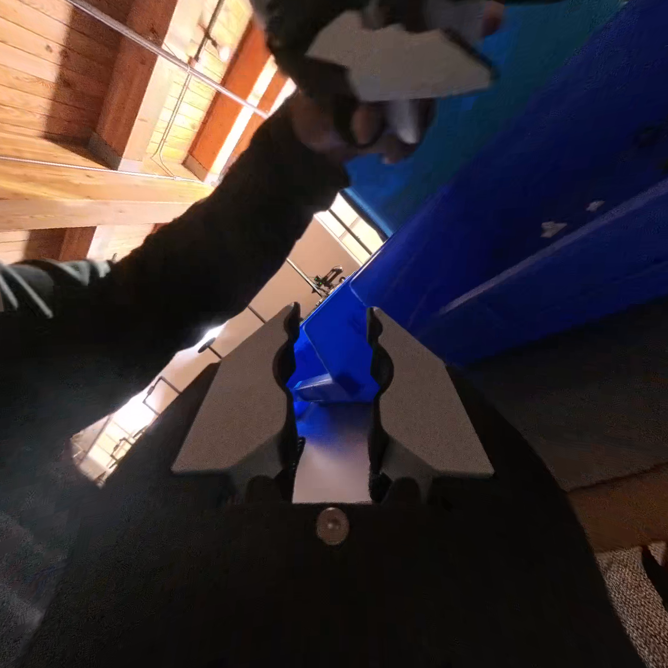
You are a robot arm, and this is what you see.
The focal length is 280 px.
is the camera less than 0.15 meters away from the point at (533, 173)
No
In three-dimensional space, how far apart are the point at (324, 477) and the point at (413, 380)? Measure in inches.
7.4
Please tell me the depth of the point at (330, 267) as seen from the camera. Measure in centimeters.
431.0
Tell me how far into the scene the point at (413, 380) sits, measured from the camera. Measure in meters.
0.089
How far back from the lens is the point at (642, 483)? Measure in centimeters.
8.6
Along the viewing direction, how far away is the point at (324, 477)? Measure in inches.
9.4
